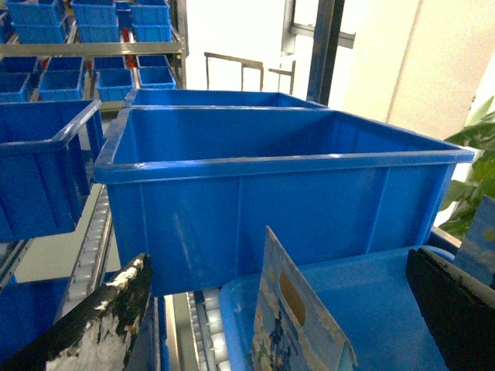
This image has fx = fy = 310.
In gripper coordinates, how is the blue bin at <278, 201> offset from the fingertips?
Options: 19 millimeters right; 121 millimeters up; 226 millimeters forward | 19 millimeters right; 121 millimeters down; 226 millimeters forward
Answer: 19 millimeters right; 121 millimeters down; 226 millimeters forward
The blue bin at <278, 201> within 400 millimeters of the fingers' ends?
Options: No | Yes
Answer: Yes
